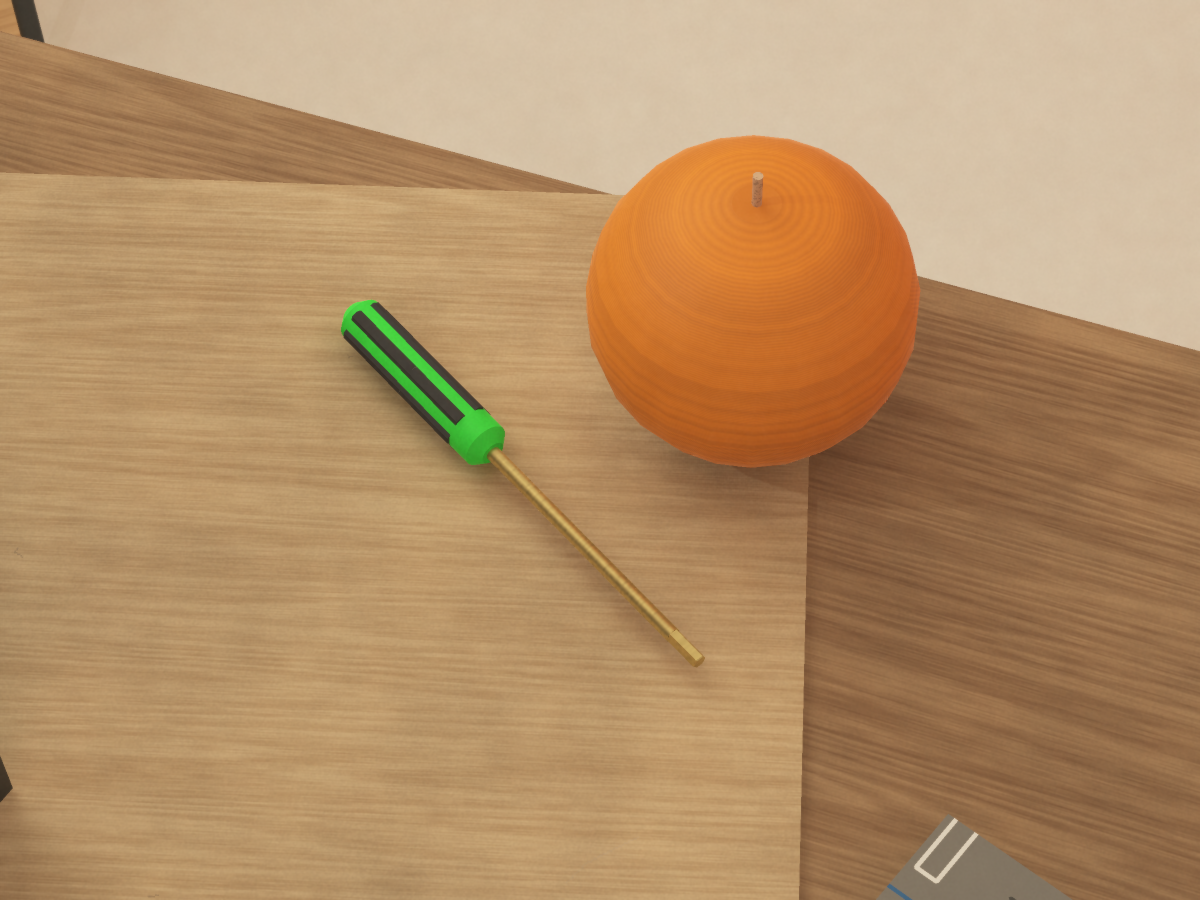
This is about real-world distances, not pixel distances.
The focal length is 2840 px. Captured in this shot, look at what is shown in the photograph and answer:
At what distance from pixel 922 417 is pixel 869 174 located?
114.3 cm

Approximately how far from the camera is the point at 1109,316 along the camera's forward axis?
180.2 centimetres

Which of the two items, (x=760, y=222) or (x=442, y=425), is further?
(x=442, y=425)

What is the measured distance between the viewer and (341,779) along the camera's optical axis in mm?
686

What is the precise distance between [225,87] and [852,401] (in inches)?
50.86

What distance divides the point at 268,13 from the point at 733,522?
1.305 metres

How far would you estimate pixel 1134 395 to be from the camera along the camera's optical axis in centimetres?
74.9

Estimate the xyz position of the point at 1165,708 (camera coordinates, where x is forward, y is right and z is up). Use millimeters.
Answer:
(696, 138, -63)

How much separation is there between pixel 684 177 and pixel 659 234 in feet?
0.058

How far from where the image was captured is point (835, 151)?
1.884 meters

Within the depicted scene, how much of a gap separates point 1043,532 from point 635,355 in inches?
4.65

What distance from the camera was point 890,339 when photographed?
2.275ft

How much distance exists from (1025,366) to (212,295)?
22.0 centimetres

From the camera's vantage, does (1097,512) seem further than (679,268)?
Yes

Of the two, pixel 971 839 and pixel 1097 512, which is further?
pixel 1097 512

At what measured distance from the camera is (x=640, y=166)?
1879 mm

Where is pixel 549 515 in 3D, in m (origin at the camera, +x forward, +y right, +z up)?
(0.718, -0.013, -0.017)

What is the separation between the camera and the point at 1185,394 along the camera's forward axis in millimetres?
749

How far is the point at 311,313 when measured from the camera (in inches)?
30.18

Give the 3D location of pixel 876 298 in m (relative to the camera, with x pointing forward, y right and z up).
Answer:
(0.687, 0.067, 0.037)

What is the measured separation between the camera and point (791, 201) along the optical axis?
68.7cm
